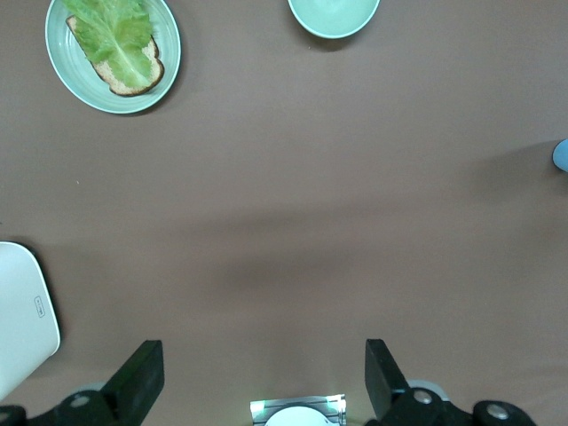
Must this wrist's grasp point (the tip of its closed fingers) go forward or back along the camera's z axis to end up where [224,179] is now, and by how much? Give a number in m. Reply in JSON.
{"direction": "forward", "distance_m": 0.425}

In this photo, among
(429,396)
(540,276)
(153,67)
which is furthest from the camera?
(540,276)

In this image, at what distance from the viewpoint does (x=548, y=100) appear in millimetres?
569

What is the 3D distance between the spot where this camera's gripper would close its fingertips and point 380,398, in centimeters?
6.0

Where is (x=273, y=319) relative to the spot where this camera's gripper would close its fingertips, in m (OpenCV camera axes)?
(-0.014, 0.132, 0.491)

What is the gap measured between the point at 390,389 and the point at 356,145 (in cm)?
50.7

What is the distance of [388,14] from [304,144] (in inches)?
9.33

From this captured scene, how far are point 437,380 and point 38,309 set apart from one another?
76.6 cm

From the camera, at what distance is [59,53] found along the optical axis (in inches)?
20.52

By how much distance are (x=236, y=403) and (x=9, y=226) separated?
1.772ft

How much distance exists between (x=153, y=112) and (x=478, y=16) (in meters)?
0.539

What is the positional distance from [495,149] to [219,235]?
50.2 cm

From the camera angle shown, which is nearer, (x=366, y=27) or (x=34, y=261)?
(x=366, y=27)

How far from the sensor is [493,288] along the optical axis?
650 mm

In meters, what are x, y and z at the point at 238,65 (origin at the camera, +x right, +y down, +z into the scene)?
(-0.077, -0.242, 0.546)

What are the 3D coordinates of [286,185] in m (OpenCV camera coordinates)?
(-0.001, -0.053, 0.594)

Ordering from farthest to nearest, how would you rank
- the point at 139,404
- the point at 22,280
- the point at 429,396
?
1. the point at 22,280
2. the point at 139,404
3. the point at 429,396

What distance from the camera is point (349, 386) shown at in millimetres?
696

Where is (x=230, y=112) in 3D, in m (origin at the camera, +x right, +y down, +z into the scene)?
(-0.093, -0.172, 0.563)

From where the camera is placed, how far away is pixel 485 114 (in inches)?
22.51

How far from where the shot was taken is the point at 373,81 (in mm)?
556

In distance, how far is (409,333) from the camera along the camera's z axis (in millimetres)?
669

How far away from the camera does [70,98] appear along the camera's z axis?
0.552m

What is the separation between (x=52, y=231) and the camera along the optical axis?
1.983ft

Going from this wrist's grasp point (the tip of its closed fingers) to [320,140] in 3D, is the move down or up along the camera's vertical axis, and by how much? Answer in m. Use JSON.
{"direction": "up", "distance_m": 0.190}

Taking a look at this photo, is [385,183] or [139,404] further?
[385,183]

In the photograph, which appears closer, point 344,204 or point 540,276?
point 344,204
